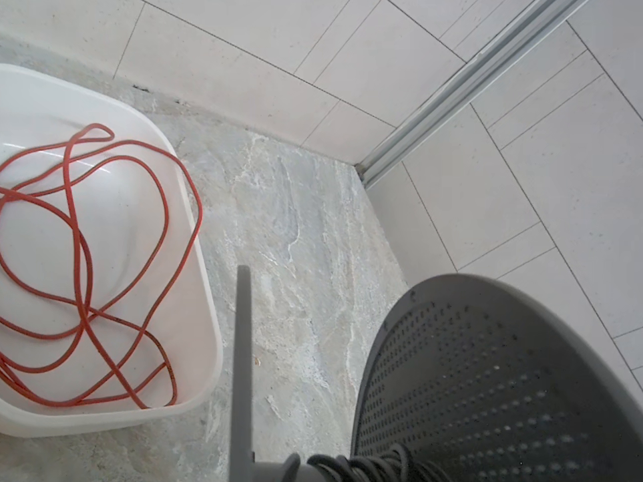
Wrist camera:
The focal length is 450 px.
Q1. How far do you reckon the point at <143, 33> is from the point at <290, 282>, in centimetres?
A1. 29.5 centimetres

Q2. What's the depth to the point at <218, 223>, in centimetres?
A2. 46.3 centimetres

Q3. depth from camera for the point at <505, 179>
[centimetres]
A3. 71.0 centimetres

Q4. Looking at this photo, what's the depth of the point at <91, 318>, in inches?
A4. 11.7 inches

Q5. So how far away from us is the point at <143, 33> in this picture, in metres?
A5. 0.476 metres

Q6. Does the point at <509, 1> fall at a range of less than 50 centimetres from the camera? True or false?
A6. false

